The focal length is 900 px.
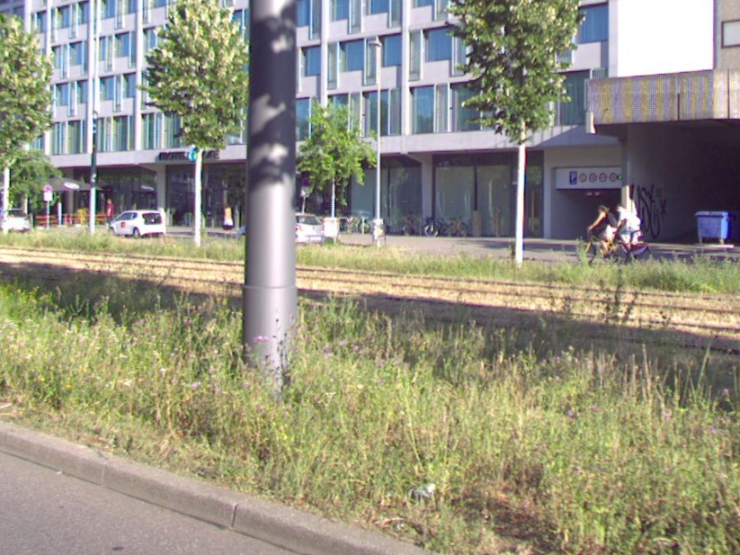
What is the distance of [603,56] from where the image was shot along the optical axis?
38.0m

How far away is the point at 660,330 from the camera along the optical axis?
938 centimetres

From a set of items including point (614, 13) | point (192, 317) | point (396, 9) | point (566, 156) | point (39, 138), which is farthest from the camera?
point (396, 9)

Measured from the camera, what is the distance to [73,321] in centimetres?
917

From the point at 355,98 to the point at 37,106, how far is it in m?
19.8

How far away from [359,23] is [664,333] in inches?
1586

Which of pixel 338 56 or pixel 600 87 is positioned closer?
pixel 600 87

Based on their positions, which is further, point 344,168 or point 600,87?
point 344,168

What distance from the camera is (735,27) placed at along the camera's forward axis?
1802 inches

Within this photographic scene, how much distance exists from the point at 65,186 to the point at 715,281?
57.2m

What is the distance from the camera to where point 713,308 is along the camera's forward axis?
11.6 meters

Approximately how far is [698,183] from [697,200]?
863mm

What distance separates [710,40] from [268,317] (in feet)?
140

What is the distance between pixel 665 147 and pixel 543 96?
2593 centimetres

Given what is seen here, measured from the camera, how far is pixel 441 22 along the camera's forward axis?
59.1ft

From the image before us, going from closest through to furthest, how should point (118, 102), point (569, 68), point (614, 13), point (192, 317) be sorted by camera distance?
point (192, 317) → point (569, 68) → point (614, 13) → point (118, 102)

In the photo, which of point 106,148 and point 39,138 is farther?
point 106,148

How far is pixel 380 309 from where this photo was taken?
383 inches

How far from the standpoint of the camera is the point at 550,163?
139 feet

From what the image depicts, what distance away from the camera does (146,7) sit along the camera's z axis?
2324 inches

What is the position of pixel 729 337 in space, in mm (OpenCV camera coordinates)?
(3581, 578, 8908)

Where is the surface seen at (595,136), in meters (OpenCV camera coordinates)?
(9.21, -5.58, 35.77)

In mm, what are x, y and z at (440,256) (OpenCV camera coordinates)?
(1526, -447, 19439)
